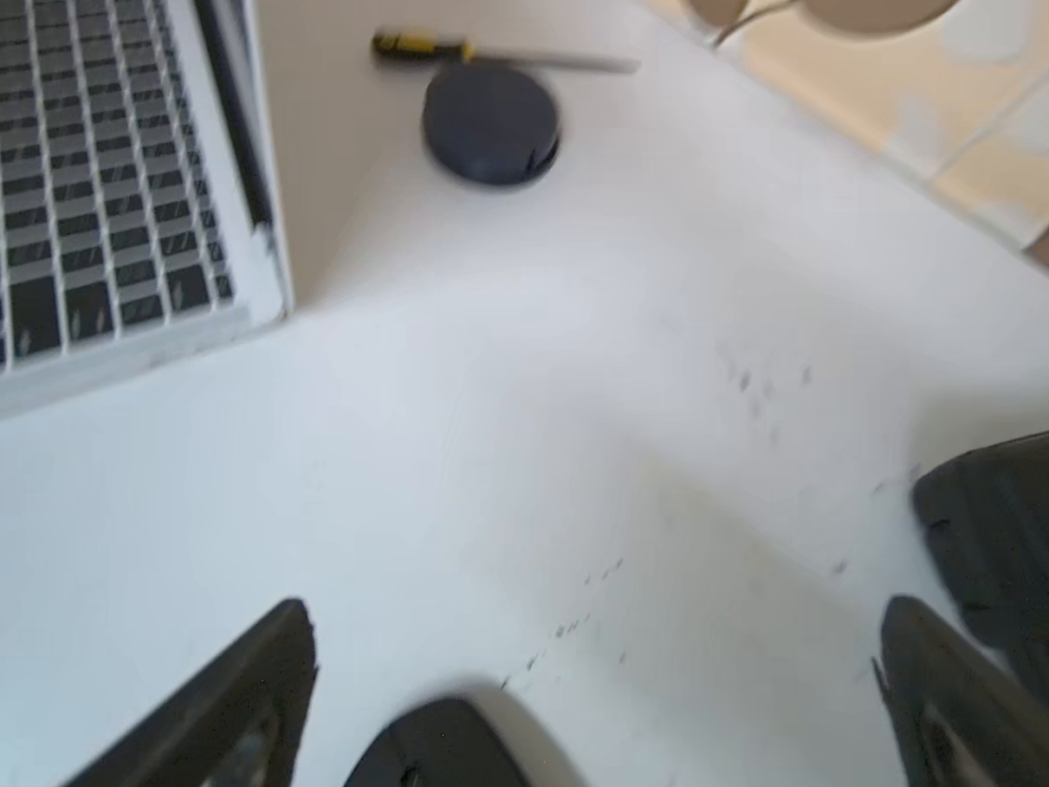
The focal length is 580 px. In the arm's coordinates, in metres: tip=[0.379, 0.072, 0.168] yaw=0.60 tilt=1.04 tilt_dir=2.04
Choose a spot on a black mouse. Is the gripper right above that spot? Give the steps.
Black mouse: pixel (456, 768)
Where the gripper would land: (494, 681)
Error right in the image ≈ -0.012 m
Error up in the image ≈ -0.026 m
Image right, in the arm's axes = (cos(yaw), sin(yaw)) = (cos(0.60), sin(0.60)) = (0.825, 0.565)
Image up, in the arm's axes = (-sin(yaw), cos(yaw)) = (-0.565, 0.825)
Move = error right × image right + error up × image up = -0.012 × (0.825, 0.565) + (-0.026) × (-0.565, 0.825) = (0.005, -0.028) m
New position = tip + move = (0.379, 0.072) + (0.005, -0.028) = (0.384, 0.044) m
Distance to move = √(0.005² + (-0.028)²) = 0.028 m
Lined up (within 0.02 m)? 0.028 ≥ 0.02, so no
